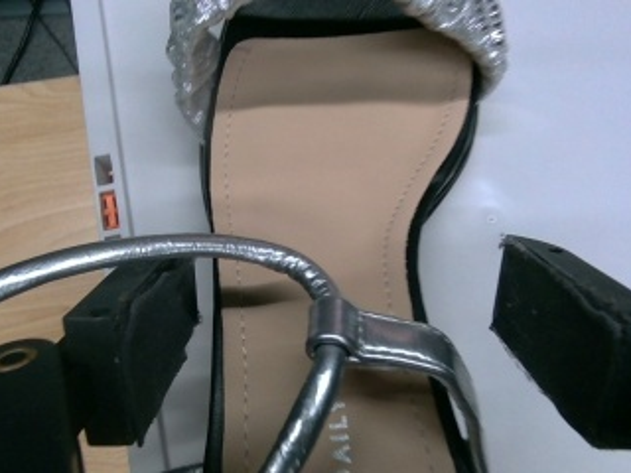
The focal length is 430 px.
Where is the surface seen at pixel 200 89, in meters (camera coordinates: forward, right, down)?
(0.121, -0.033, -0.042)

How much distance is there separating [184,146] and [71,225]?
0.208m

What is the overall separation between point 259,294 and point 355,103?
73mm

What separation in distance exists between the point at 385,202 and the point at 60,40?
3.942ft

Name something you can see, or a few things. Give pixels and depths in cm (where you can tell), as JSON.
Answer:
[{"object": "sandal", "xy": [332, 148], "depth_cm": 12.5}, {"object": "silver ankle strap", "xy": [184, 253]}]

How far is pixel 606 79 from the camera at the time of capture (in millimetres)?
155

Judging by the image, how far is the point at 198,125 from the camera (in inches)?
4.91

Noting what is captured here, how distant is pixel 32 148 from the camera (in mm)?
309

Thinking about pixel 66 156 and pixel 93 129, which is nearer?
pixel 93 129

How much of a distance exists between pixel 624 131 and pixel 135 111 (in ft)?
0.548

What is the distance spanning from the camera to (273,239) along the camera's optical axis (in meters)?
0.112

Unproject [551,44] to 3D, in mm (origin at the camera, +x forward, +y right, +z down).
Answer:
(156, 86, -70)

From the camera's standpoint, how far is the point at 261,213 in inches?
4.54

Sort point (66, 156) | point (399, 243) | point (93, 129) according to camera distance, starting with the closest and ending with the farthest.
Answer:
point (399, 243) → point (93, 129) → point (66, 156)

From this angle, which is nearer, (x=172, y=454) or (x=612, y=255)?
(x=172, y=454)

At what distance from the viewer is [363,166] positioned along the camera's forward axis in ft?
0.407

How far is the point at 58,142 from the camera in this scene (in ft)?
1.021

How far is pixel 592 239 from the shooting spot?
14.1cm
